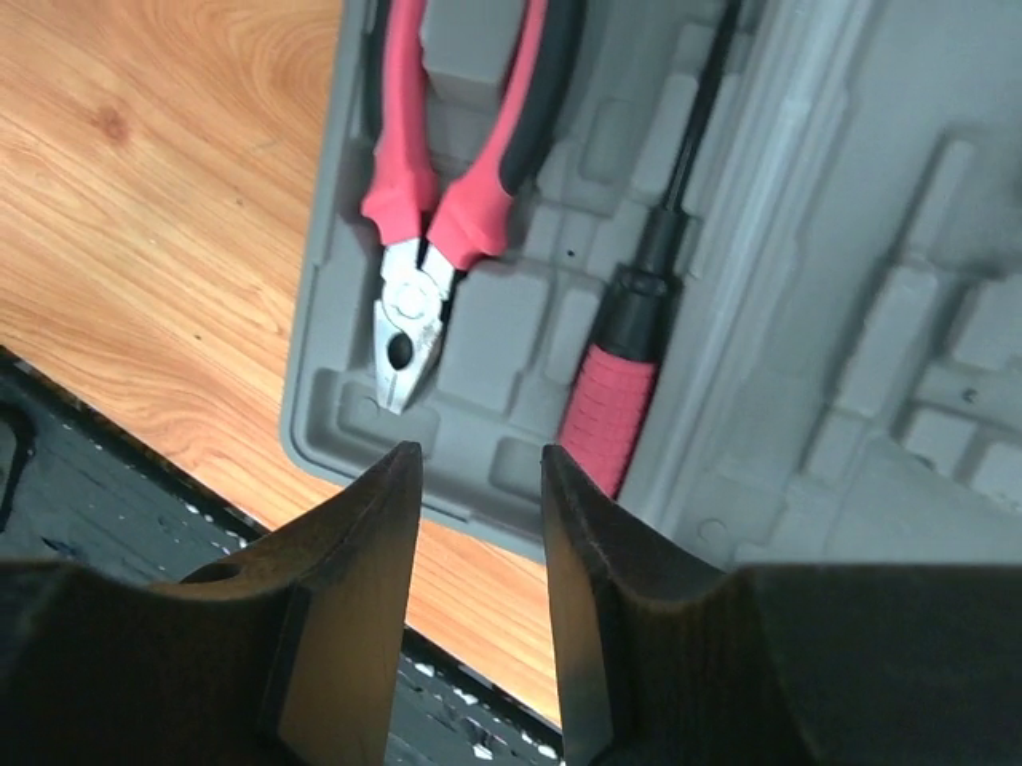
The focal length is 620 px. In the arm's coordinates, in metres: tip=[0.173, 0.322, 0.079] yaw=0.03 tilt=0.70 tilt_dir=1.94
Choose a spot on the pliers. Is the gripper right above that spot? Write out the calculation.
Pliers: pixel (420, 270)
Spot straight below the gripper: (529, 407)
Error right in the picture ≈ -0.034 m
Error up in the picture ≈ 0.042 m
Picture right, in the arm's axes = (cos(yaw), sin(yaw)) = (cos(0.03), sin(0.03)) = (1.000, 0.030)
Picture up, in the arm's axes = (-sin(yaw), cos(yaw)) = (-0.030, 1.000)
Move = error right × picture right + error up × picture up = -0.034 × (1.000, 0.030) + 0.042 × (-0.030, 1.000) = (-0.035, 0.041) m
Target = tip + move = (0.173, 0.322) + (-0.035, 0.041) = (0.138, 0.363) m
Length of the move = √((-0.035)² + 0.041²) = 0.054 m
Lined up (within 0.02 m)? 0.054 ≥ 0.02, so no
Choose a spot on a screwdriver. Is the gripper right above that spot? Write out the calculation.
Screwdriver: pixel (615, 382)
Spot straight below the gripper: (529, 407)
Error right in the picture ≈ 0.027 m
Error up in the picture ≈ 0.012 m
Picture right, in the arm's axes = (cos(yaw), sin(yaw)) = (cos(0.03), sin(0.03)) = (1.000, 0.030)
Picture up, in the arm's axes = (-sin(yaw), cos(yaw)) = (-0.030, 1.000)
Move = error right × picture right + error up × picture up = 0.027 × (1.000, 0.030) + 0.012 × (-0.030, 1.000) = (0.027, 0.013) m
Target = tip + move = (0.173, 0.322) + (0.027, 0.013) = (0.200, 0.335) m
Length of the move = √(0.027² + 0.013²) = 0.030 m
Lined up (within 0.02 m)? 0.030 ≥ 0.02, so no
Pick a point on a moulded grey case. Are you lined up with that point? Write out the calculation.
Moulded grey case: pixel (835, 418)
Spot straight below the gripper: (529, 407)
Error right in the picture ≈ 0.090 m
Error up in the picture ≈ 0.002 m
Picture right, in the arm's axes = (cos(yaw), sin(yaw)) = (cos(0.03), sin(0.03)) = (1.000, 0.030)
Picture up, in the arm's axes = (-sin(yaw), cos(yaw)) = (-0.030, 1.000)
Move = error right × picture right + error up × picture up = 0.090 × (1.000, 0.030) + 0.002 × (-0.030, 1.000) = (0.090, 0.005) m
Target = tip + move = (0.173, 0.322) + (0.090, 0.005) = (0.263, 0.327) m
Length of the move = √(0.090² + 0.005²) = 0.090 m
Lined up (within 0.02 m)? 0.090 ≥ 0.02, so no
